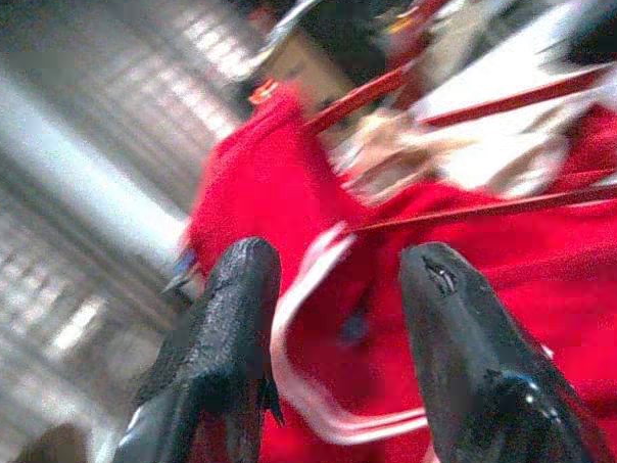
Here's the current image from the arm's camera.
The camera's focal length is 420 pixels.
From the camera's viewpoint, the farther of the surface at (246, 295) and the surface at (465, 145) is the surface at (465, 145).
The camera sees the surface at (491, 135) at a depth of 0.363 meters.
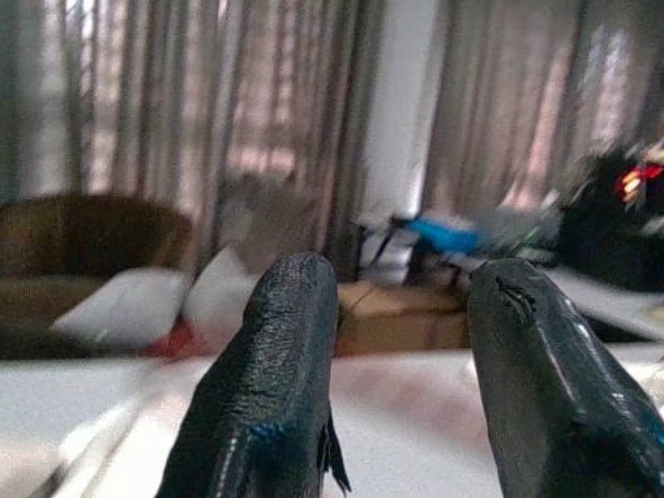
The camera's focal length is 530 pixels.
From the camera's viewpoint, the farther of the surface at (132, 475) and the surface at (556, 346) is the surface at (132, 475).
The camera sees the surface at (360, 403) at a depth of 0.588 meters.
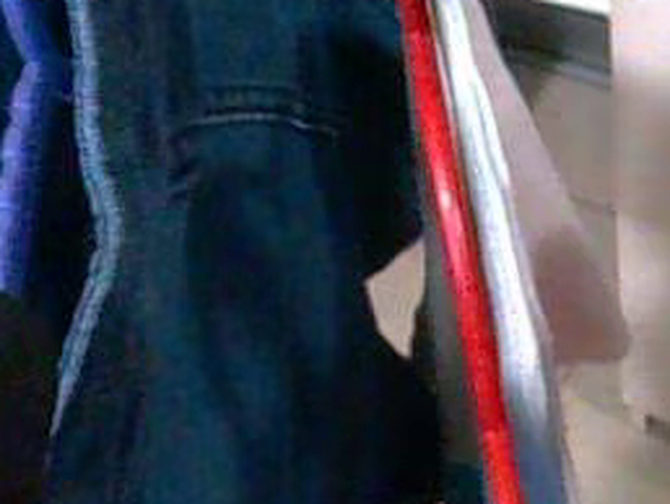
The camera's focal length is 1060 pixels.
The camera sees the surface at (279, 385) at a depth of 0.215 meters.
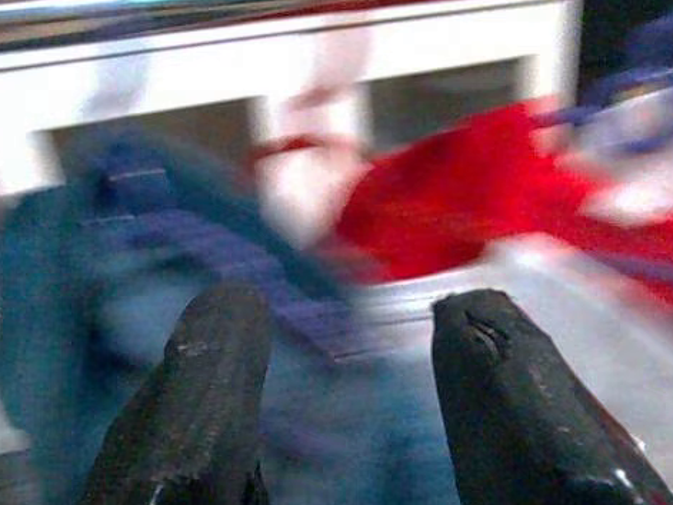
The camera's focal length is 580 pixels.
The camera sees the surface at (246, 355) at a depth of 0.077 meters.
